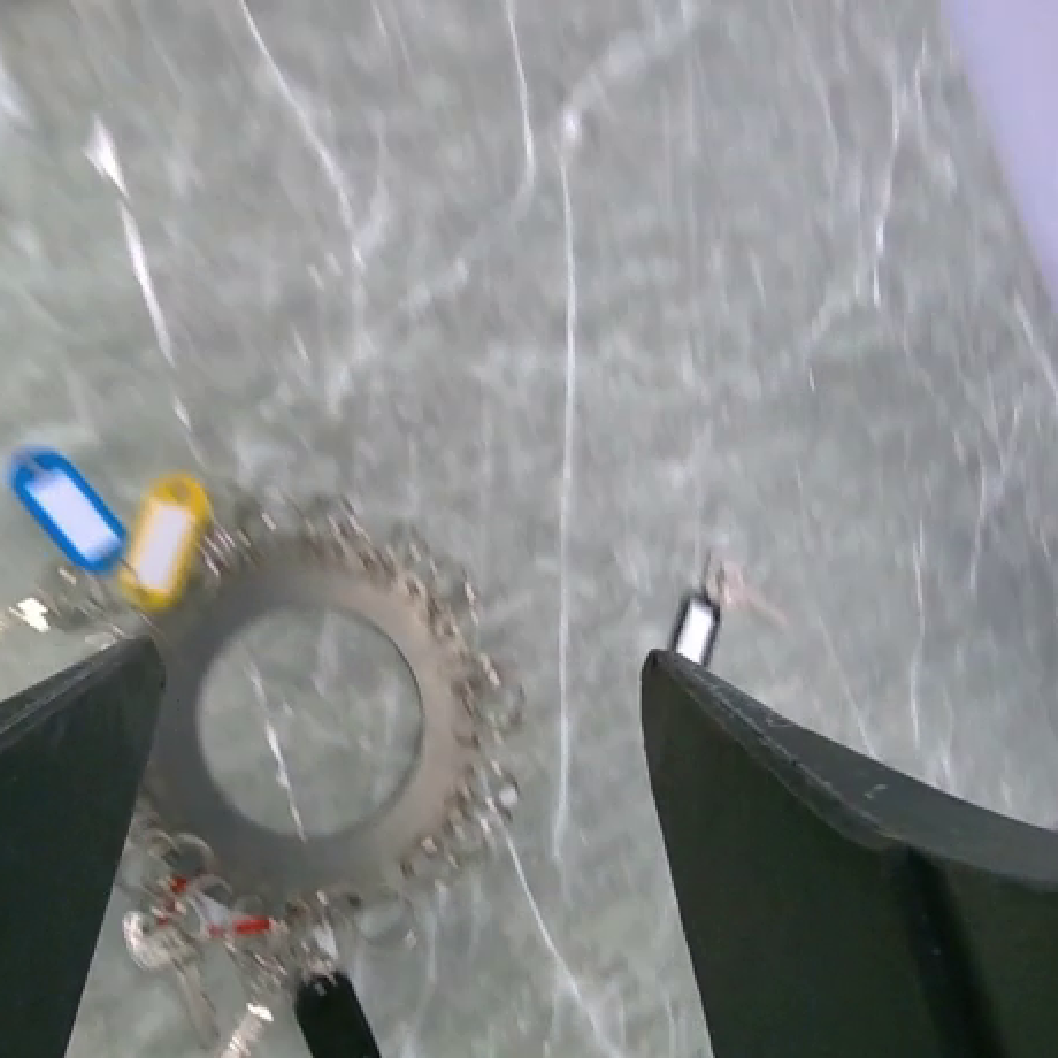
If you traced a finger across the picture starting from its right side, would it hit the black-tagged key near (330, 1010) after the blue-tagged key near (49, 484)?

No.

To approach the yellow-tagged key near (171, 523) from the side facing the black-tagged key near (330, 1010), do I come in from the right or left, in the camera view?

Right.

